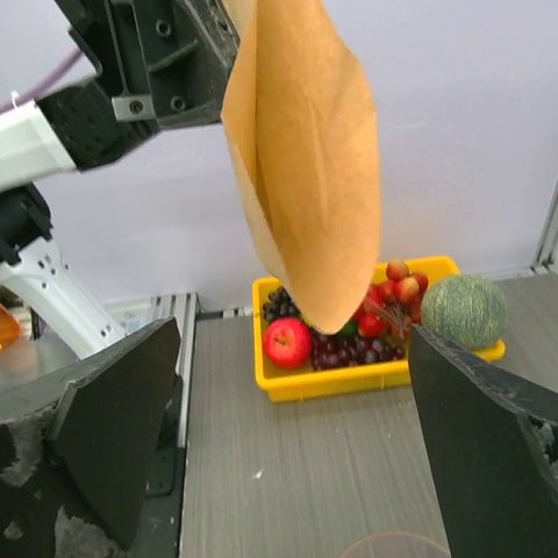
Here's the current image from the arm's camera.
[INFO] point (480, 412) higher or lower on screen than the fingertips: lower
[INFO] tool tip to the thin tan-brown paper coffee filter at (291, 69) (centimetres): 8.0
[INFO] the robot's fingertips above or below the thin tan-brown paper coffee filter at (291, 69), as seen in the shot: below
